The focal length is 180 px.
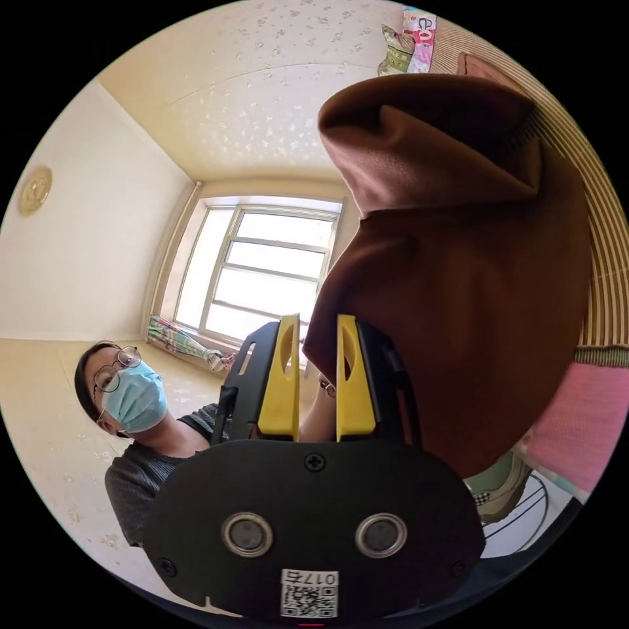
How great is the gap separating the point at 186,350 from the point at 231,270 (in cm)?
107.2

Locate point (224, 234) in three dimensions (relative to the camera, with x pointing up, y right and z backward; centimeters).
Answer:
(112.8, -119.3, -213.5)

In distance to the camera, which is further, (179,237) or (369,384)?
(179,237)

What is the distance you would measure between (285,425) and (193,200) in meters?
3.021

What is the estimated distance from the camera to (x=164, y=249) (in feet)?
6.232

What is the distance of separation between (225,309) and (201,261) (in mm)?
821

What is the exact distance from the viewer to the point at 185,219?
193.2cm

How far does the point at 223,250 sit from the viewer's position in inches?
81.99

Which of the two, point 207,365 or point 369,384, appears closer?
point 369,384

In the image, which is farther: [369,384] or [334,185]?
[334,185]

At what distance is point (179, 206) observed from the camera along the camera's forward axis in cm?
186.6

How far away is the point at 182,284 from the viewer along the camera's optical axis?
2.160 m

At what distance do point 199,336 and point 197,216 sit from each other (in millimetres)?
1678

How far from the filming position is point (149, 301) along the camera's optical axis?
6.059 ft

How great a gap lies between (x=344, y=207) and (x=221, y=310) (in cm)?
185.0

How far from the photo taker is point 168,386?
1.189m

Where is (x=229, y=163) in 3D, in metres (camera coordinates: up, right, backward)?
(1.842, -1.000, -1.576)

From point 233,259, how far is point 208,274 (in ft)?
1.346

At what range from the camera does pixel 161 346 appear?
1.792m

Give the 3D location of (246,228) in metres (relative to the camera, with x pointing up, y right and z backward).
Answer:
(1.156, -0.873, -2.112)

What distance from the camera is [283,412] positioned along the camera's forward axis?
0.063 meters
